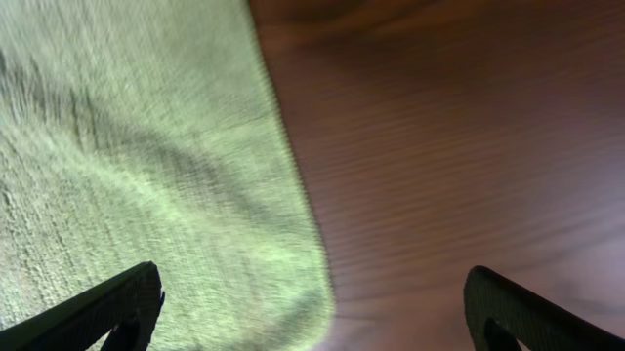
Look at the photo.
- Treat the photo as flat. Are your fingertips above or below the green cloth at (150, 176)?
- below
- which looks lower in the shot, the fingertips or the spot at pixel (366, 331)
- the spot at pixel (366, 331)
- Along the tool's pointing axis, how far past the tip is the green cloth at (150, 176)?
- 9.6 centimeters
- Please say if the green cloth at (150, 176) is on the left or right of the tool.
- left
